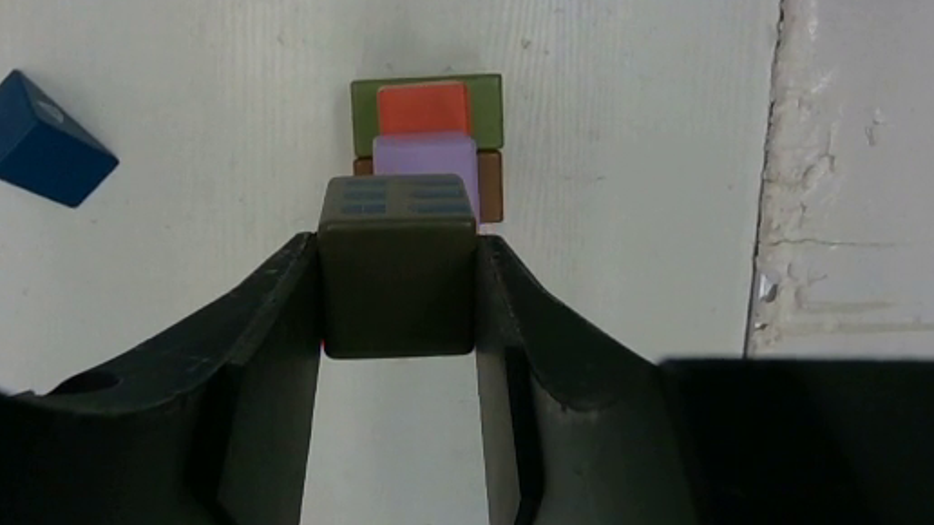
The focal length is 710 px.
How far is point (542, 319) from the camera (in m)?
0.100
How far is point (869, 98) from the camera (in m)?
0.313
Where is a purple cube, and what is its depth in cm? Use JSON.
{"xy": [449, 151], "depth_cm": 22.4}
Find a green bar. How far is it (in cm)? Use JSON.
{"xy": [486, 100], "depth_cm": 27.8}
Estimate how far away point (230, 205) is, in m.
0.307
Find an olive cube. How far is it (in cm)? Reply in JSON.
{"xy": [397, 236], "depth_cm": 14.0}
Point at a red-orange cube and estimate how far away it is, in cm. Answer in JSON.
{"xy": [417, 109], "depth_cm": 23.6}
